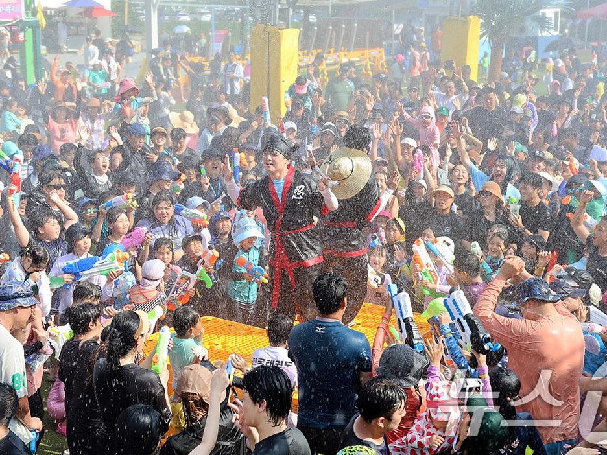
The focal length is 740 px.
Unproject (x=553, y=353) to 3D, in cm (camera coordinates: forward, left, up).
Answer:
(339, -115, -58)

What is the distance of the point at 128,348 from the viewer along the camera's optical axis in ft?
10.7

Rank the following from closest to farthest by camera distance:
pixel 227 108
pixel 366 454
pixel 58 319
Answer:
pixel 366 454, pixel 58 319, pixel 227 108

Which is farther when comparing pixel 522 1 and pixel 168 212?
pixel 522 1

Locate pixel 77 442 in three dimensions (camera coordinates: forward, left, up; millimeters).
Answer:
(3531, 1077, -1025)

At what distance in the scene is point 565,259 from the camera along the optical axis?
19.8 ft

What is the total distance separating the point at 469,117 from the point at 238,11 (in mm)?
15052

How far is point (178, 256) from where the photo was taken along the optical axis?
586cm

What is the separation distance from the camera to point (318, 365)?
129 inches

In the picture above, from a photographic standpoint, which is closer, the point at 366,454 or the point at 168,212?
the point at 366,454

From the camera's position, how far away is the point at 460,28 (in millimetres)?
16974

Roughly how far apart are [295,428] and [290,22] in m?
16.7

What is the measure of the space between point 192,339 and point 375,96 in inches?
367

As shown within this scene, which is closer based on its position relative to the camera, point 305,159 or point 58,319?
point 58,319

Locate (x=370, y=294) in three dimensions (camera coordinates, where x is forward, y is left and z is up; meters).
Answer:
(6.11, -0.55, -0.55)

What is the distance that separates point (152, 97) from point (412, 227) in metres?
6.82

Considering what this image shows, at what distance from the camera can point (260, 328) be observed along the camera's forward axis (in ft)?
18.2

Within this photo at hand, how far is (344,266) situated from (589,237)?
209 centimetres

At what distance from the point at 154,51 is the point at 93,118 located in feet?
19.2

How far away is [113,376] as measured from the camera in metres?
3.21

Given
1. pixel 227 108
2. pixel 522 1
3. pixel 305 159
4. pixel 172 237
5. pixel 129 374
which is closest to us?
pixel 129 374

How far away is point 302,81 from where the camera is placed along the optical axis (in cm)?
1148

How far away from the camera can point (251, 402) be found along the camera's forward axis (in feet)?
8.99
